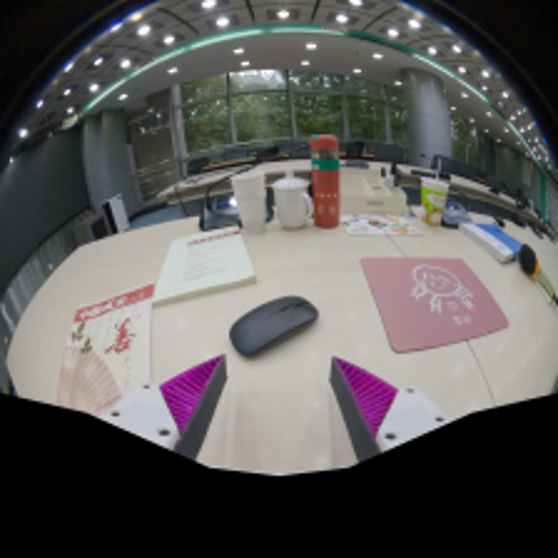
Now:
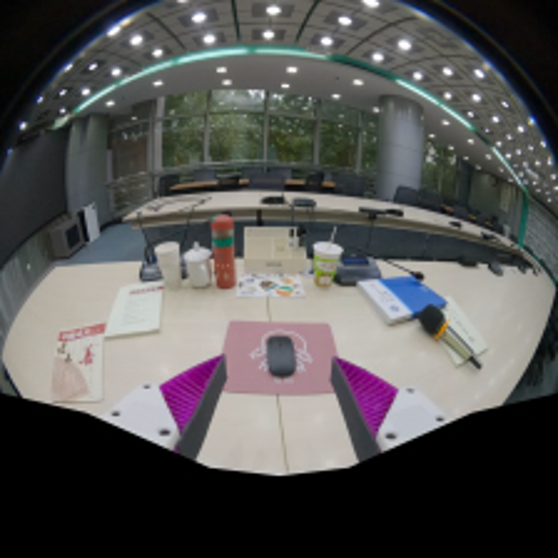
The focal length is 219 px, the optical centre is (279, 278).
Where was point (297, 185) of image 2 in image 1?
hidden
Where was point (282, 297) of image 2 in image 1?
[401, 235]
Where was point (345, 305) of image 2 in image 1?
[461, 244]
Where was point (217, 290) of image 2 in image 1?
[320, 229]
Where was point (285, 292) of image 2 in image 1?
[401, 230]
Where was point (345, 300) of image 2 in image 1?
[458, 239]
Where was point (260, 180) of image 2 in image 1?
[298, 153]
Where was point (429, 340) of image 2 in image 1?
[528, 279]
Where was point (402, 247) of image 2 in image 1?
hidden
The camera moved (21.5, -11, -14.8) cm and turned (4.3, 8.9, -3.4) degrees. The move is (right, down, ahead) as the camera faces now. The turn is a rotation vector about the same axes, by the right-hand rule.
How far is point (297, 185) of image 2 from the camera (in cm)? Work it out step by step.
In image 1: hidden, so can't triangulate
Depth by eye: about 374.8 cm
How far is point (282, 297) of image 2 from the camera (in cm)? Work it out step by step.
In image 1: (401, 235)
Lens distortion: too large to triangulate
Depth by eye: about 65.4 cm
